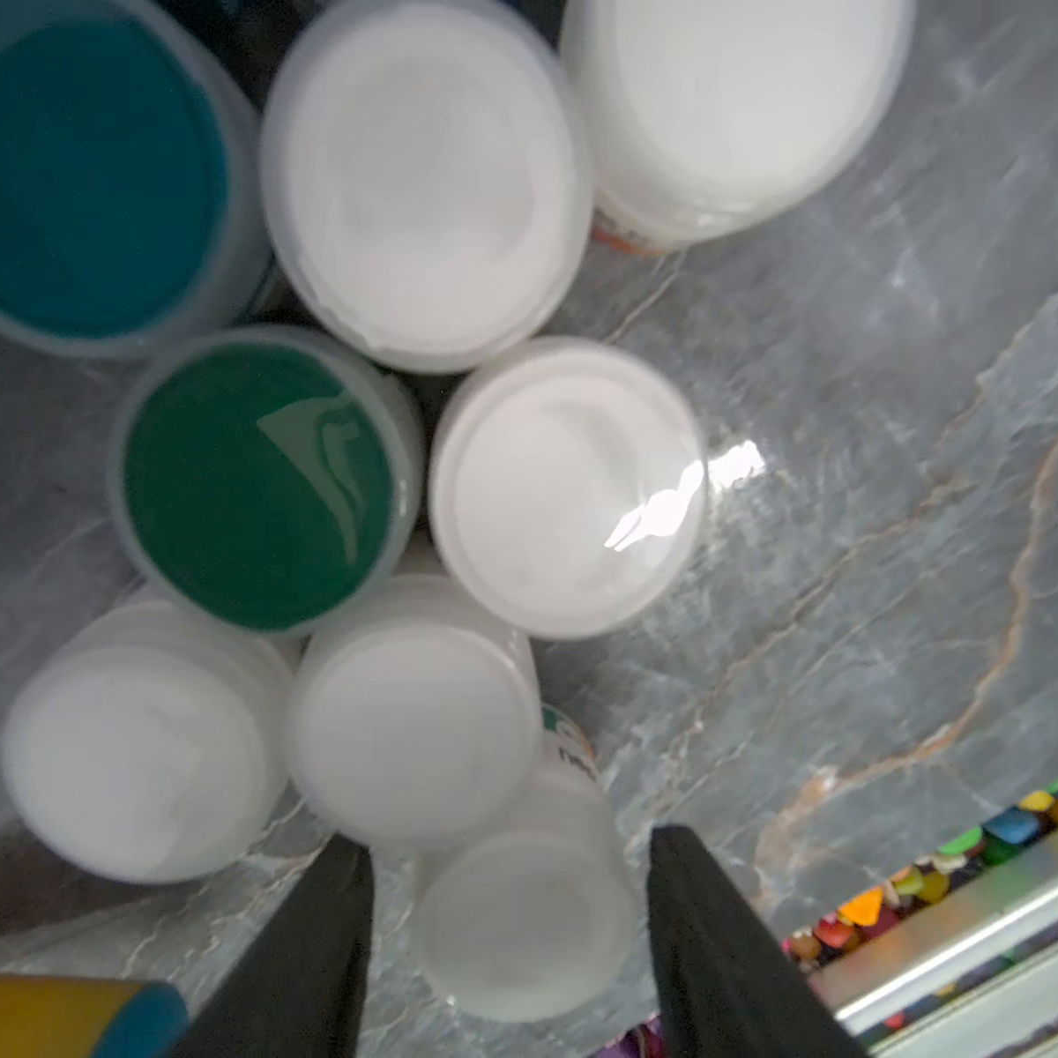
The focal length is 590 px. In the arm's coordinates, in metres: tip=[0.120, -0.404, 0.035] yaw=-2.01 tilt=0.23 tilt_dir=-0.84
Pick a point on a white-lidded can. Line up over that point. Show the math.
White-lidded can: pixel (526, 925)
Where the gripper would land: (503, 857)
Error right in the picture ≈ 0.002 m
Error up in the picture ≈ 0.001 m
Picture right, in the arm's axes = (cos(yaw), sin(yaw)) = (cos(-2.01), sin(-2.01)) = (-0.425, -0.905)
Picture up, in the arm's axes = (-sin(yaw), cos(yaw)) = (0.905, -0.425)
Move = error right × picture right + error up × picture up = 0.002 × (-0.425, -0.905) + 0.001 × (0.905, -0.425) = (0.000, -0.002) m
Goal = tip + move = (0.120, -0.404) + (0.000, -0.002) = (0.120, -0.406) m
Length of the move = √(0.000² + (-0.002)²) = 0.002 m
Lined up before moving (within 0.02 m)? 0.002 < 0.02, so yes
